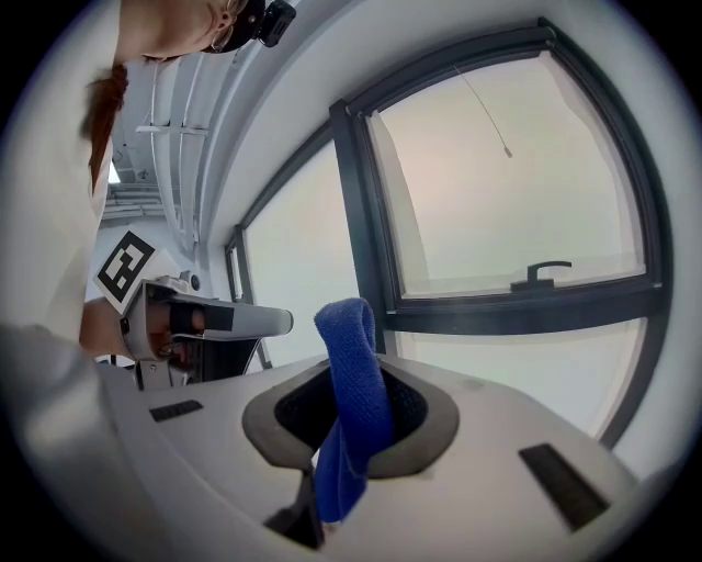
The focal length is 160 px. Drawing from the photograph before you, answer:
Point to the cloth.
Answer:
(351, 406)

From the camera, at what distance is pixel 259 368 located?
1748mm

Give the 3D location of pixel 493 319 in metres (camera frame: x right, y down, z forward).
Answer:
(0.356, 0.111, 0.342)

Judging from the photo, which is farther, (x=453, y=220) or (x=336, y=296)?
(x=336, y=296)

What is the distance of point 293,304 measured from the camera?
109.4cm

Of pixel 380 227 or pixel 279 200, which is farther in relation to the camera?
pixel 279 200

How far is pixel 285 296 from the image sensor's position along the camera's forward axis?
1.160 meters

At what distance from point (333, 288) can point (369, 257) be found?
1.075 feet

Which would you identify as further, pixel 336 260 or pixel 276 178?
pixel 276 178

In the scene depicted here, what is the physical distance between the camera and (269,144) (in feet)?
2.207

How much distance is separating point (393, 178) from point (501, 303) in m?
0.521

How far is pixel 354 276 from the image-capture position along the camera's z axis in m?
0.692

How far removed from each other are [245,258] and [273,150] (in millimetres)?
1373

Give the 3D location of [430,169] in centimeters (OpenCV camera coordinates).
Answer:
(24.6, -34.4, 44.8)

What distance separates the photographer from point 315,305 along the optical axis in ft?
3.016

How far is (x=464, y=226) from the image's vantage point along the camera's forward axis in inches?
16.48

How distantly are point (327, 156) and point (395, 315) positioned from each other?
0.794 metres

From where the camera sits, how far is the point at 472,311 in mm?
369
